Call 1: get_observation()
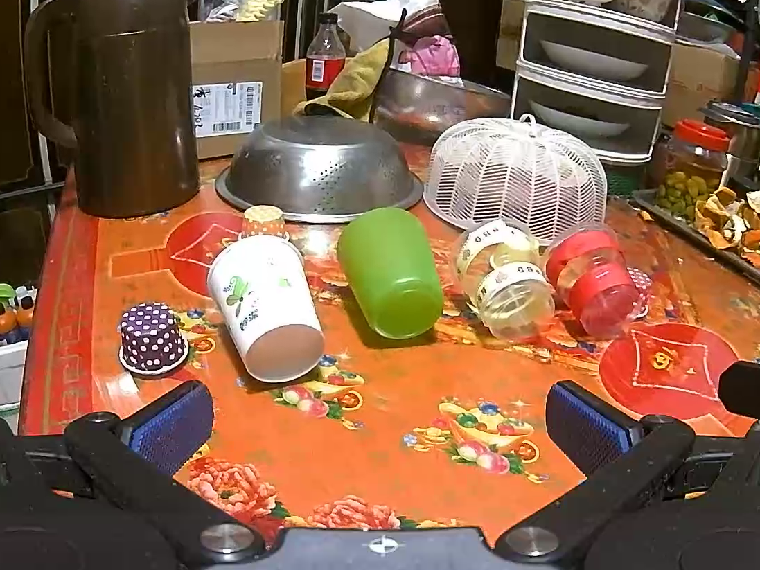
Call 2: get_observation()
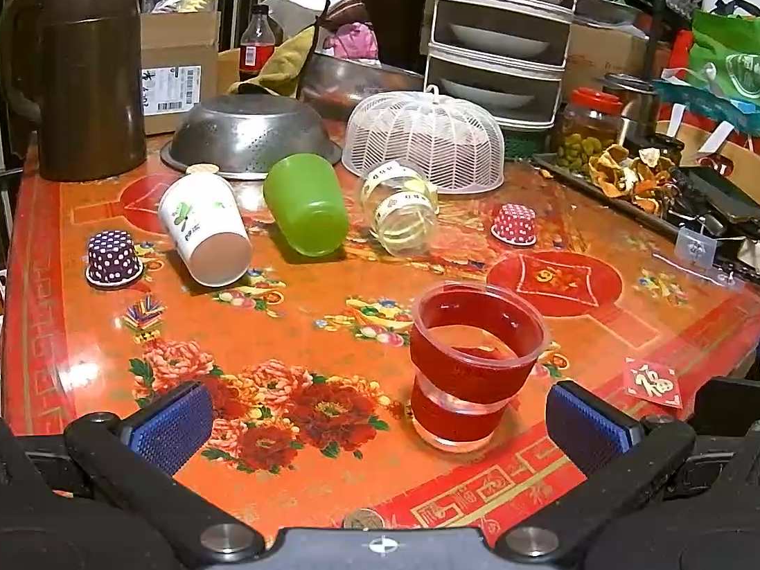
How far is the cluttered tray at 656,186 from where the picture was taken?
Approximately 63.8cm.

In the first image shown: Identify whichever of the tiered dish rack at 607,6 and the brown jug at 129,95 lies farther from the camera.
The tiered dish rack sits farther back.

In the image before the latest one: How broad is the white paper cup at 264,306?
Close to 5.7cm.

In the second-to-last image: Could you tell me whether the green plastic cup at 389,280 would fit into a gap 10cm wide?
Yes.

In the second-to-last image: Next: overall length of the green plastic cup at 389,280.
Roughly 10.0cm.

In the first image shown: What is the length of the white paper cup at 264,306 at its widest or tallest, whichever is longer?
It's about 10.0cm long.

